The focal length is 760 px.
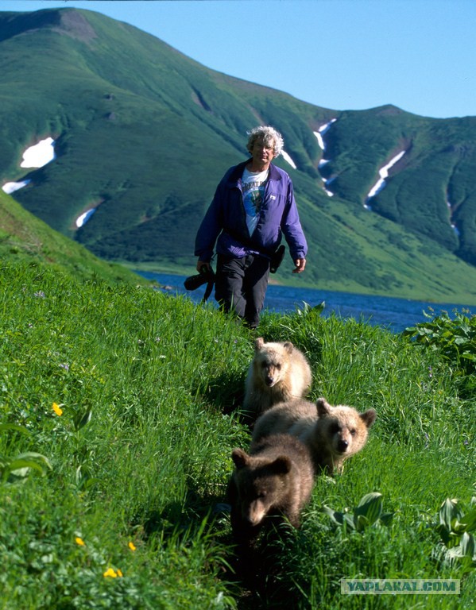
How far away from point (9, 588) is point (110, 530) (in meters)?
0.98

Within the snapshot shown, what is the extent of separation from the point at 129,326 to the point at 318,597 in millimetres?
4720

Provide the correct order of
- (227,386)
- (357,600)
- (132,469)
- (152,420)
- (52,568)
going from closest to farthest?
(52,568) → (357,600) → (132,469) → (152,420) → (227,386)

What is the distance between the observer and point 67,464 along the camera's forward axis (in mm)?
5539

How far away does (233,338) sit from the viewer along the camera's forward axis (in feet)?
31.7

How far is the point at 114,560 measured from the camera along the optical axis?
448 cm

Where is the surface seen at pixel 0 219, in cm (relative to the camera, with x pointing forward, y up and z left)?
(3434, 387, 1076)

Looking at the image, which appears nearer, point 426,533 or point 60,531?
point 60,531

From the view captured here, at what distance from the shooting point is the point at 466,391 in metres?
10.4

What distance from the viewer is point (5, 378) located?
606 centimetres

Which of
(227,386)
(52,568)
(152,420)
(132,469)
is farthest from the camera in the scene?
(227,386)

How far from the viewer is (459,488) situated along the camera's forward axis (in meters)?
6.99

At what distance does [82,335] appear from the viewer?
7.98m

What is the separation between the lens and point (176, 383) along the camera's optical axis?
8.10 meters

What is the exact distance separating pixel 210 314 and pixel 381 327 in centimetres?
281

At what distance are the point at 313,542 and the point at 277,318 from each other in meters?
5.71

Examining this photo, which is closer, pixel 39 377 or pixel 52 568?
pixel 52 568

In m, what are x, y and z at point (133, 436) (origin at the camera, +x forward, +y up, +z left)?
(6.60, -1.15, 0.91)

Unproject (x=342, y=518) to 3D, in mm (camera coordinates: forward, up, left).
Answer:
(5527, -1556, -759)

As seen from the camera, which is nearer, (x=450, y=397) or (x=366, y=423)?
(x=366, y=423)

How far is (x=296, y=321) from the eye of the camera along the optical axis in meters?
10.5

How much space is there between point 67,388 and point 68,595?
276 cm

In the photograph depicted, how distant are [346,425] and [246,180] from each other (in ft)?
14.5
